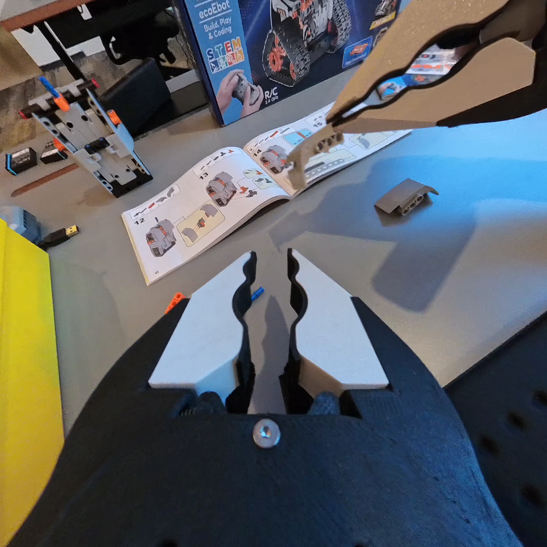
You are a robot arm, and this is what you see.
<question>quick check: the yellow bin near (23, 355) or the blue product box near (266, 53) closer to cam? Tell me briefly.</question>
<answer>Pretty sure it's the yellow bin.</answer>
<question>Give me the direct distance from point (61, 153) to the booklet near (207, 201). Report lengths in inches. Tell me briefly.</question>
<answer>They're about 12.8 in apart.</answer>
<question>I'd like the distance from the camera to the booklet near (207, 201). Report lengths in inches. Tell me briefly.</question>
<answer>It's 10.6 in away.</answer>
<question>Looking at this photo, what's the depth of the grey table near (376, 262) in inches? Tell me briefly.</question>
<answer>Looks like 8.3 in.</answer>
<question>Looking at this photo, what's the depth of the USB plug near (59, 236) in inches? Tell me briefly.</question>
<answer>I'd estimate 11.2 in.</answer>
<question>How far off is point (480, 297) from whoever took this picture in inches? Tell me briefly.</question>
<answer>Close to 7.2 in.</answer>
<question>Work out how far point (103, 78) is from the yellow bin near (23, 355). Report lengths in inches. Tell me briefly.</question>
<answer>Close to 144.1 in.</answer>
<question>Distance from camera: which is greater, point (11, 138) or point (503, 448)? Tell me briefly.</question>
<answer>Point (11, 138).</answer>
